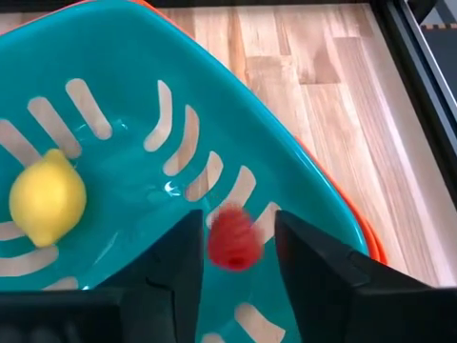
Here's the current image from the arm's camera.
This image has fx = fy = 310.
**Question:** please estimate depth for the yellow lemon at (48,198)
**Answer:** 18.4 centimeters.

**Question:** Can you estimate how wide the yellow lemon at (48,198) actually is?
**Answer:** 4.7 centimeters.

